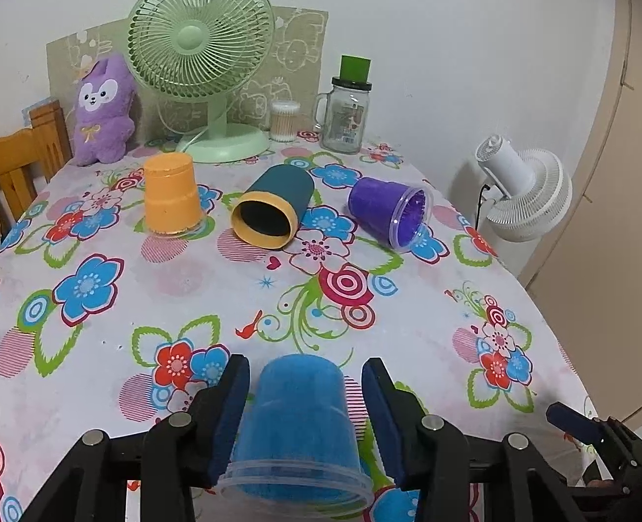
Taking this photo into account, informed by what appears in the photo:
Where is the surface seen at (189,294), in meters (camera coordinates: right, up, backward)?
(-0.116, -0.028, -0.250)

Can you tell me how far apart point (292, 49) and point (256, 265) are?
1.616ft

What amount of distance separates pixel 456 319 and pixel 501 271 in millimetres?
133

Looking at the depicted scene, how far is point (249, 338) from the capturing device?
0.740 ft

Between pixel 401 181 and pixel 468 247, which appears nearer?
pixel 468 247

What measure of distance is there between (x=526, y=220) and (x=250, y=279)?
67.2 cm

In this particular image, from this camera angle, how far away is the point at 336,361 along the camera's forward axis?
0.22 meters

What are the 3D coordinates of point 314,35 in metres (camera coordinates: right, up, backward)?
(-0.004, 0.467, -0.499)

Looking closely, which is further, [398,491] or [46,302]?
[46,302]

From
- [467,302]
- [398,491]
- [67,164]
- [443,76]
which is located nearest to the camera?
[398,491]

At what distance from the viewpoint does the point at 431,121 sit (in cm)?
69.2

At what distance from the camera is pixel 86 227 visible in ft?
1.00

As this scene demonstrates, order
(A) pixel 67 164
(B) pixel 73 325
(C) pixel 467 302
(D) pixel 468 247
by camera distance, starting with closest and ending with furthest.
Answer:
(B) pixel 73 325
(C) pixel 467 302
(D) pixel 468 247
(A) pixel 67 164

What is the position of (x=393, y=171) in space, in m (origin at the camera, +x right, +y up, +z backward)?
(0.131, 0.161, -0.518)

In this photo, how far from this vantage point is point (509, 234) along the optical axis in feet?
2.23

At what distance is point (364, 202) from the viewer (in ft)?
1.09

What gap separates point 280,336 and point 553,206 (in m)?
0.70

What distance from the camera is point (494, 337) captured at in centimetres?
25.8

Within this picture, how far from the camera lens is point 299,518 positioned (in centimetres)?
13.1

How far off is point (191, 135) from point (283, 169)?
28.4 cm

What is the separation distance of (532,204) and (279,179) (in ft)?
2.09

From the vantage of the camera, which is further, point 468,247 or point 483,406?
point 468,247

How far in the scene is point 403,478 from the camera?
6.0 centimetres
